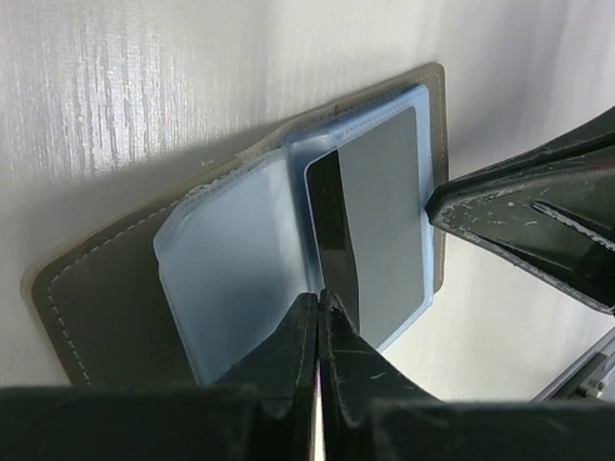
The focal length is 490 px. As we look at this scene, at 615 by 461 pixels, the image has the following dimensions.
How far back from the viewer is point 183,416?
3.3 cm

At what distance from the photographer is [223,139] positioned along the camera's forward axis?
0.13 meters

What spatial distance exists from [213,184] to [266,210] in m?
0.02

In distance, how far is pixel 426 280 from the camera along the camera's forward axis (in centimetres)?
20.5

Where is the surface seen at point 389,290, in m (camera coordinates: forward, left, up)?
(0.184, -0.031, -0.023)

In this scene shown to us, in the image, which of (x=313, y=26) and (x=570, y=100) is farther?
(x=570, y=100)

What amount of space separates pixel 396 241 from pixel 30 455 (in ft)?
0.52

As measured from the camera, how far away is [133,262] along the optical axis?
0.394ft

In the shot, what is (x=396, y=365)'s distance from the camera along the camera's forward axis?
0.23m

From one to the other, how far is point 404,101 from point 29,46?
4.35 inches

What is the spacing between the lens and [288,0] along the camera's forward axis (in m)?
0.13

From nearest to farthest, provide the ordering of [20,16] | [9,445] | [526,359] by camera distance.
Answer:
[9,445]
[20,16]
[526,359]

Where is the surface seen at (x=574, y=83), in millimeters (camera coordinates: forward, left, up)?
(277, -153, 84)

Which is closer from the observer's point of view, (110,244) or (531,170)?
(110,244)

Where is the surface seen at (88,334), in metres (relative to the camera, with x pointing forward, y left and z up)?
(0.117, 0.053, -0.025)

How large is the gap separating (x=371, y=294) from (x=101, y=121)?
0.353ft

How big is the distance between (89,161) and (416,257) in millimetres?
127

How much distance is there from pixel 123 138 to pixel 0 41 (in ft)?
0.10

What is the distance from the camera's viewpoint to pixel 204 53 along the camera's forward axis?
4.78 inches

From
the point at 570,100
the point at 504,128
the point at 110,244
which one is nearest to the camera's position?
the point at 110,244

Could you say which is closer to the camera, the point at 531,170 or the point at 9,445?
the point at 9,445

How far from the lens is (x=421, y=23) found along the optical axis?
173 mm

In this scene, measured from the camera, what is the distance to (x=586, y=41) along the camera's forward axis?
0.892 feet
